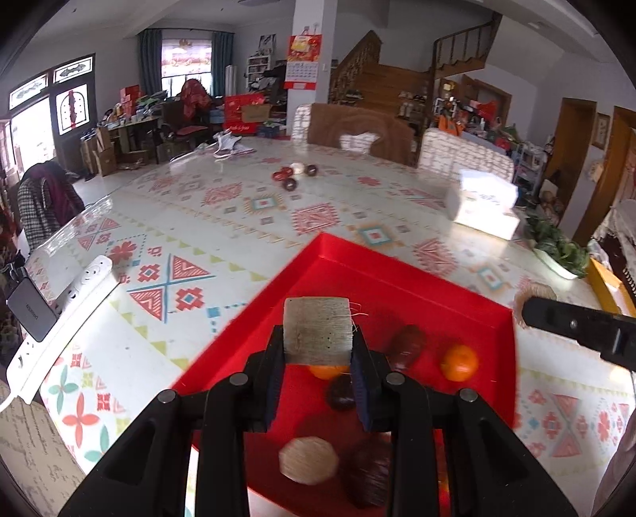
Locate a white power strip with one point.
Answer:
[64, 318]

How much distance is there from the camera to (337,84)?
2708 millimetres

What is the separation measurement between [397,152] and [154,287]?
0.878 meters

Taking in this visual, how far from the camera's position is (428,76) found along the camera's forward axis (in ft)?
9.697

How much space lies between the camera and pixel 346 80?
2907 millimetres

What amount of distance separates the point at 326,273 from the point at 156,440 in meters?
0.232

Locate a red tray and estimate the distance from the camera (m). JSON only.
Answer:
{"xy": [397, 278], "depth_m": 0.250}

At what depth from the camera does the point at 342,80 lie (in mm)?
2772

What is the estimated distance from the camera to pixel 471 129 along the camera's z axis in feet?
6.870

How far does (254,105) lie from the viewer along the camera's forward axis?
7.136 feet

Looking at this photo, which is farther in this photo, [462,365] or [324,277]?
[324,277]

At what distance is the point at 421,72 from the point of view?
2994 millimetres

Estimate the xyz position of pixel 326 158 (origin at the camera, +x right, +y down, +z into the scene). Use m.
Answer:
(0.025, -0.286, 0.597)

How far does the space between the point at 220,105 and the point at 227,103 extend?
3.149 ft

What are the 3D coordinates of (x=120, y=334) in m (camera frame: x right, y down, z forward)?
(-0.197, 0.067, 0.179)

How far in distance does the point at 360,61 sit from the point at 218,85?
4.022 m

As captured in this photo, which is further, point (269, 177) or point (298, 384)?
point (269, 177)

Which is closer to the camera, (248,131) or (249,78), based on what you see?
(248,131)

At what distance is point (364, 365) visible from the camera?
0.086 meters
